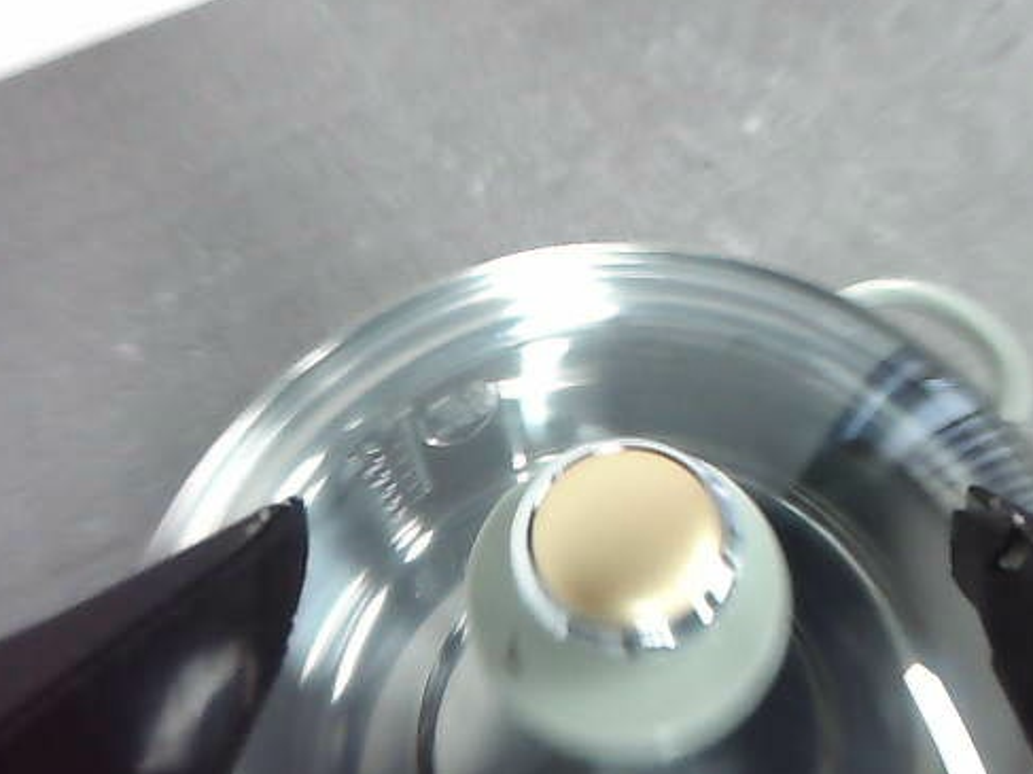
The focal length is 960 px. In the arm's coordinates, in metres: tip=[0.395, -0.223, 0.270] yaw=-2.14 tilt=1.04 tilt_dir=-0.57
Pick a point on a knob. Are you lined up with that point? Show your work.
Knob: pixel (628, 594)
Spot straight below the gripper: (641, 710)
Error right in the image ≈ -0.001 m
Error up in the image ≈ 0.013 m
Image right, in the arm's axes = (cos(yaw), sin(yaw)) = (cos(-2.14), sin(-2.14)) = (-0.539, -0.842)
Image up, in the arm's axes = (-sin(yaw), cos(yaw)) = (0.842, -0.539)
Move = error right * image right + error up * image up = -0.001 * (-0.539, -0.842) + 0.013 * (0.842, -0.539) = (0.011, -0.006) m
Target = tip + move = (0.395, -0.223) + (0.011, -0.006) = (0.406, -0.229) m
Distance to move = sqrt(0.011^2 + (-0.006)^2) = 0.013 m
Lined up (within 0.02 m)? 0.013 < 0.02, so yes
